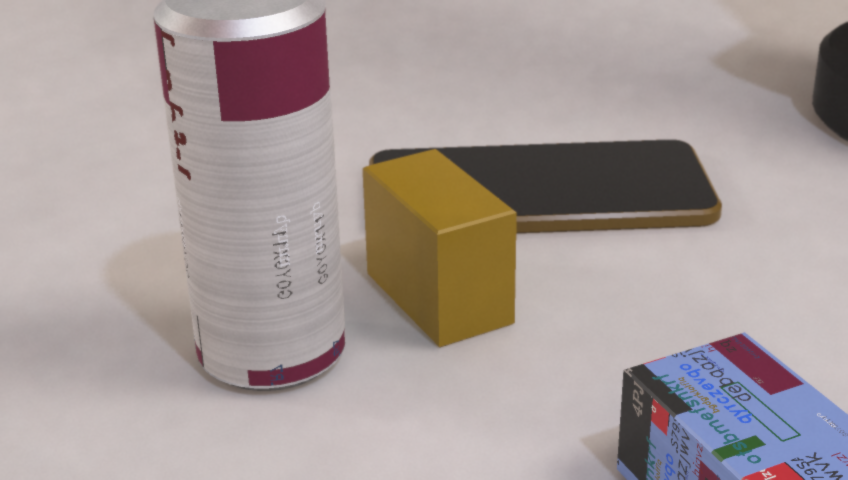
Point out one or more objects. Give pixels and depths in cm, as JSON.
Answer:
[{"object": "phone", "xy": [590, 183], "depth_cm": 56.4}, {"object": "can", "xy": [255, 185], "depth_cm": 40.8}]

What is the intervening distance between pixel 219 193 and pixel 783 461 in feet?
0.610

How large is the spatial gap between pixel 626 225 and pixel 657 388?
0.168m

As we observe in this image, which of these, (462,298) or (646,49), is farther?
(646,49)

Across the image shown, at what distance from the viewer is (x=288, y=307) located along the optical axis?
43.2cm

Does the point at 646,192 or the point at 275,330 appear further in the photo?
the point at 646,192

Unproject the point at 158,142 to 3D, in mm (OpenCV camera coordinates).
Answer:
(-127, -47, 628)

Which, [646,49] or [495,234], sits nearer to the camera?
[495,234]

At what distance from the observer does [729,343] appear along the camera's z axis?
40.1 centimetres

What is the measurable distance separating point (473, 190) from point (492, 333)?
0.173 ft

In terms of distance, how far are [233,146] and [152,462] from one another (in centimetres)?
10.5

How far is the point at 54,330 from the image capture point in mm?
487

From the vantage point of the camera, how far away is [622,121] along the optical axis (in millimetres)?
638

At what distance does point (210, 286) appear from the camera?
16.97 inches

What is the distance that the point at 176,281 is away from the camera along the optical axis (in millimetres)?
516

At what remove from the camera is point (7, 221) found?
56.2cm

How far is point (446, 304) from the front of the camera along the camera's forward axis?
0.463m

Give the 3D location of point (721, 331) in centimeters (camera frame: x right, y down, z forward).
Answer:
(10.8, 3.3, 47.8)
